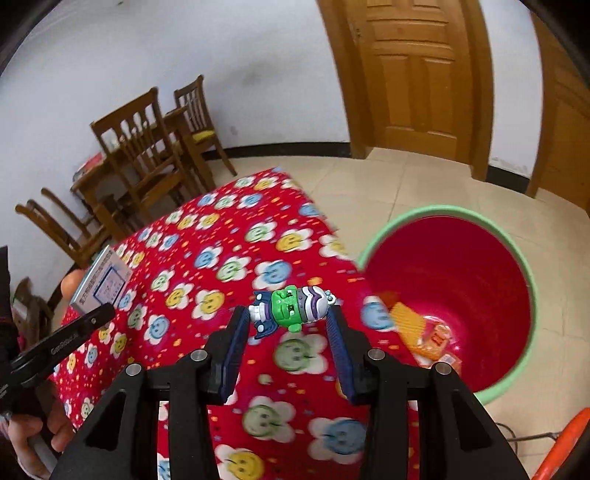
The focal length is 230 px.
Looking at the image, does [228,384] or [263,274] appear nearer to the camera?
[228,384]

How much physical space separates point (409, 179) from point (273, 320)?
1400 millimetres

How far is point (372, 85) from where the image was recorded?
1202 millimetres

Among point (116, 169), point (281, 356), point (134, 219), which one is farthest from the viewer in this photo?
point (134, 219)

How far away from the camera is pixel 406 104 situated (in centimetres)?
117.2

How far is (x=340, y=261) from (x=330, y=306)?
4.27 inches

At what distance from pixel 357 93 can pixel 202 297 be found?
1554 mm

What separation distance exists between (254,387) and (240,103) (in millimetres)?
2057

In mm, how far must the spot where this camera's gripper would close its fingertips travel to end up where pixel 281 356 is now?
56

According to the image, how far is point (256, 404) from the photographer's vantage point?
14.1 centimetres

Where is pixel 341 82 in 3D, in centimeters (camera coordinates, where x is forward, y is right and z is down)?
(112.1, 32.4, -107.2)

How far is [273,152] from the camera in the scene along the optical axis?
1860 millimetres

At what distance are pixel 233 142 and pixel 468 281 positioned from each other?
2.236 m

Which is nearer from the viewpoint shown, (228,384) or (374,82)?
(228,384)

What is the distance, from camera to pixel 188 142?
1239 mm

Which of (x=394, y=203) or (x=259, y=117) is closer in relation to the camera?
(x=394, y=203)

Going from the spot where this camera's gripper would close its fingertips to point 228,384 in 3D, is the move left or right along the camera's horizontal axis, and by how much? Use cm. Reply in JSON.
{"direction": "left", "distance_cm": 2.2}

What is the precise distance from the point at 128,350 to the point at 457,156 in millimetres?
1878

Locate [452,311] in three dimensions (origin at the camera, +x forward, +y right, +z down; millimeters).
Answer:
(343, 309, 111)

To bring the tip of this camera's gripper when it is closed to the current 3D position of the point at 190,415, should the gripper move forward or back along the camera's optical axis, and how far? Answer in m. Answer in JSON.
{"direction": "back", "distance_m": 0.084}

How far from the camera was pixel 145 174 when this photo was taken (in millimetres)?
995

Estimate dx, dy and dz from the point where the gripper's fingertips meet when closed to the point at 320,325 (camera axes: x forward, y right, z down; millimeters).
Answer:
(44, 23, 21)

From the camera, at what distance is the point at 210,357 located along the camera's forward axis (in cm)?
7.2

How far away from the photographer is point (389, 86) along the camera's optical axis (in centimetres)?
113.9

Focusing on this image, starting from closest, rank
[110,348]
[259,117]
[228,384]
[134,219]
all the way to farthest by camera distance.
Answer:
[228,384], [110,348], [134,219], [259,117]

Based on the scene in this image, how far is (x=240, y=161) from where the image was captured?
2041 mm

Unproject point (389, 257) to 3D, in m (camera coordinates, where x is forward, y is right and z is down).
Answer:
(0.288, 0.134, 0.006)
